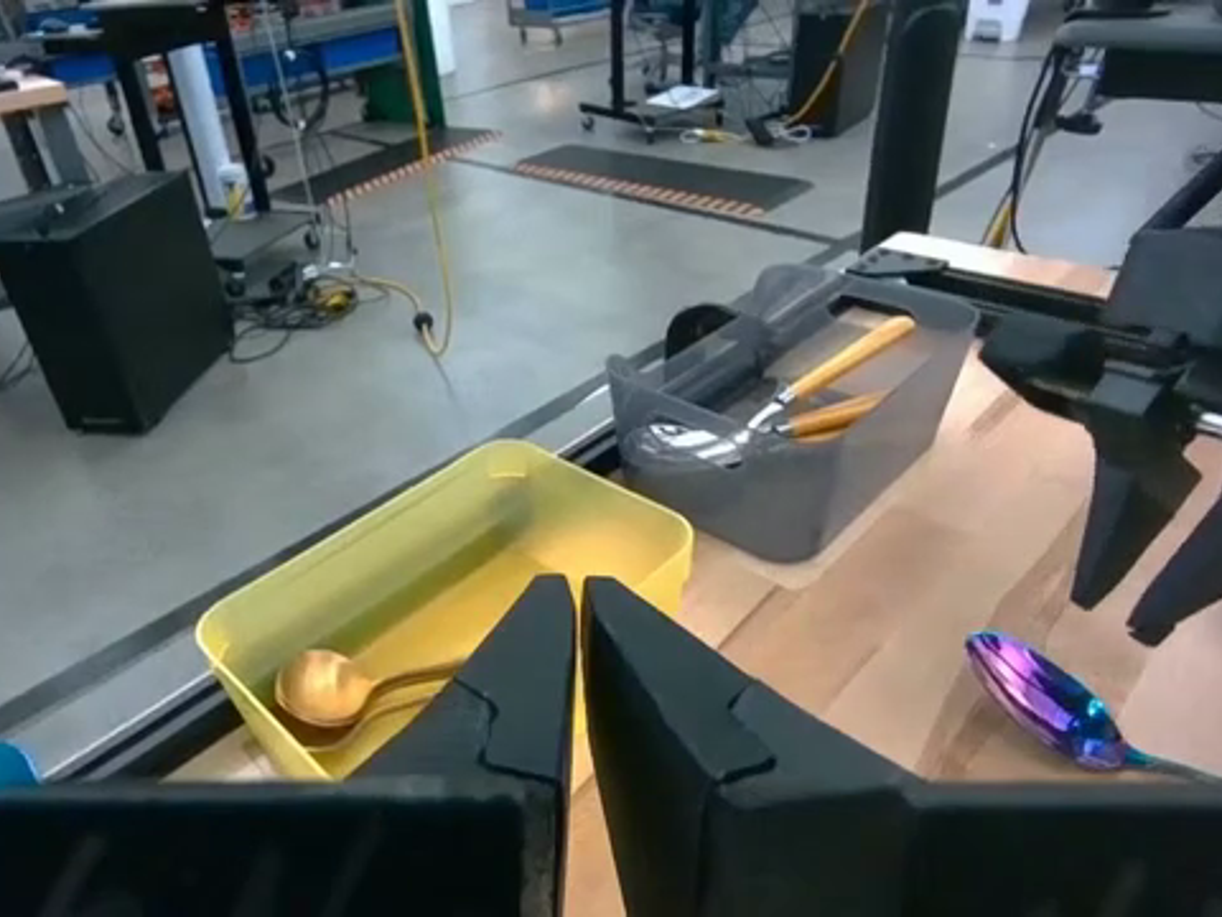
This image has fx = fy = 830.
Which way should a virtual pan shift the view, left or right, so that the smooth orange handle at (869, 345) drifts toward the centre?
right
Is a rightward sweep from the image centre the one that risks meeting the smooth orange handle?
yes
